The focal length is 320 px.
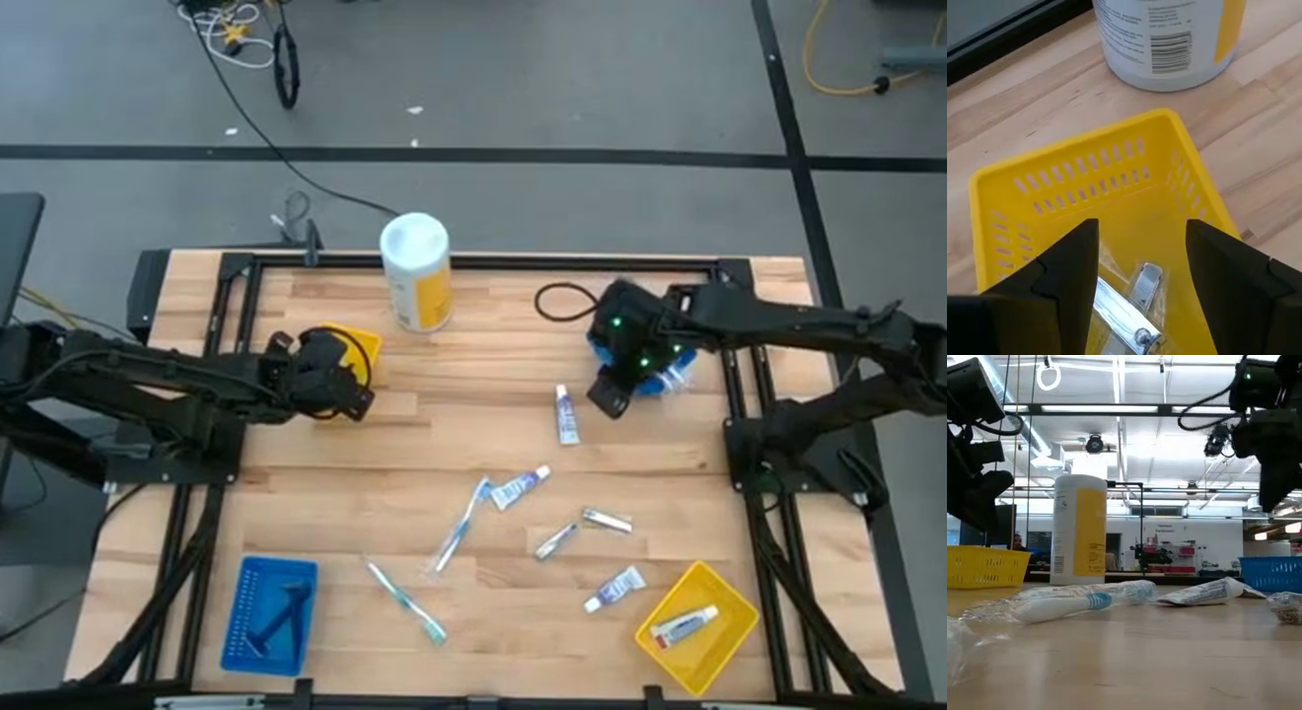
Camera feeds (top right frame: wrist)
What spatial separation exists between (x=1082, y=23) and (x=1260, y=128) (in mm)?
181

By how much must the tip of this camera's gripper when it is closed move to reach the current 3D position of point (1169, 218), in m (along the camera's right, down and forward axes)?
(0.020, 0.005, 0.087)

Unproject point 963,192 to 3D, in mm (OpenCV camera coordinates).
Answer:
(-117, 11, 226)

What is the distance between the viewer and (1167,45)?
0.200 m

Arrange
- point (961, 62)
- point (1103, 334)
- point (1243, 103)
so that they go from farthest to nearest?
1. point (961, 62)
2. point (1243, 103)
3. point (1103, 334)

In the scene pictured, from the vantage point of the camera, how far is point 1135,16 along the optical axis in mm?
185

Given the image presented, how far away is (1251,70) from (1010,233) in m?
0.205

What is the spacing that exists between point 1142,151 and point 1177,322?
9.5cm

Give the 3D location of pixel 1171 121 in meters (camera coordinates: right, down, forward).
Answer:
(0.023, -0.028, 0.162)

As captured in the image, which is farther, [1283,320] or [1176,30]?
[1176,30]

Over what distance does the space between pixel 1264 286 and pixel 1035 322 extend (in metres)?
0.043

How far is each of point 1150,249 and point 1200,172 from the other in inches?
2.57

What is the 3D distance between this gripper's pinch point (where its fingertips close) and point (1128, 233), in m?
0.087

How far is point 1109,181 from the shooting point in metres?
0.193

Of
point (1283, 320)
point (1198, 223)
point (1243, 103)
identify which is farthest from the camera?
point (1243, 103)

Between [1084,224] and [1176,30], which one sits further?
[1176,30]

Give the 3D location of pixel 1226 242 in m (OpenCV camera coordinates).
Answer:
(0.027, 0.017, 0.085)

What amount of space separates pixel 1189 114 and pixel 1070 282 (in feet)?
0.610

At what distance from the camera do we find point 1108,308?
16.2 centimetres

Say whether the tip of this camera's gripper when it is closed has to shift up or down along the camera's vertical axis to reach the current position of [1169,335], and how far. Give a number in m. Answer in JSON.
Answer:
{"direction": "down", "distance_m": 0.064}

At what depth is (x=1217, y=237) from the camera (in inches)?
3.46

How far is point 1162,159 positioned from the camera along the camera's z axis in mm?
187

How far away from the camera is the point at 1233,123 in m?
0.224

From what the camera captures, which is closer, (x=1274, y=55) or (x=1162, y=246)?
(x=1162, y=246)

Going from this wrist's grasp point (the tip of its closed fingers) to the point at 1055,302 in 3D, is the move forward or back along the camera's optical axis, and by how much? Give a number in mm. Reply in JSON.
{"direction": "back", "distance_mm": 51}

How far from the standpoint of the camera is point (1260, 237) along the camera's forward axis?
18.9cm

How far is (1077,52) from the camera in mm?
273
